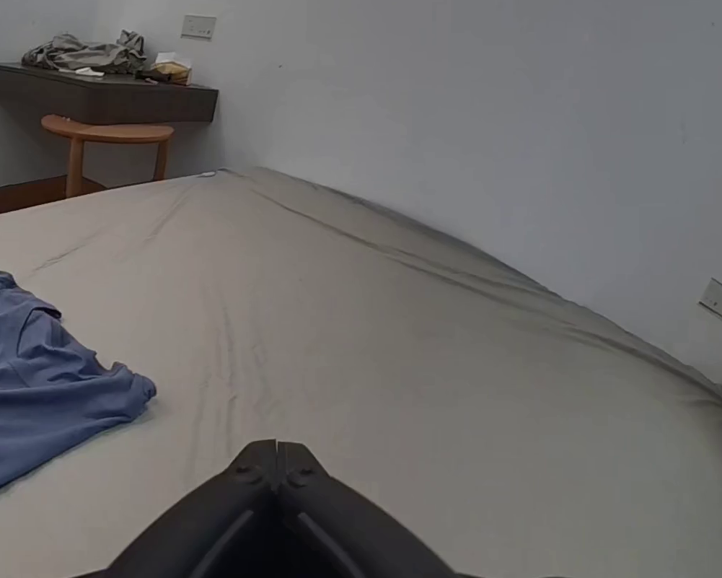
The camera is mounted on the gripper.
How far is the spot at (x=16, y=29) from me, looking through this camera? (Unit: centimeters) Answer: Looks like 114.7 cm.
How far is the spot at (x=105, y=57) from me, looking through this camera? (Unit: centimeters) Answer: Looks like 121.2 cm.
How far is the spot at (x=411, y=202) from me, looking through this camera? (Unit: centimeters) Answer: Looks like 136.7 cm.
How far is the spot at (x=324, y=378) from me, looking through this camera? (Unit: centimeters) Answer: Looks like 56.4 cm.
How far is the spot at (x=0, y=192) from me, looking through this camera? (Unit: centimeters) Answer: Looks like 145.2 cm.
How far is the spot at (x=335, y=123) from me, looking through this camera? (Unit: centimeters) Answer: Looks like 135.9 cm.
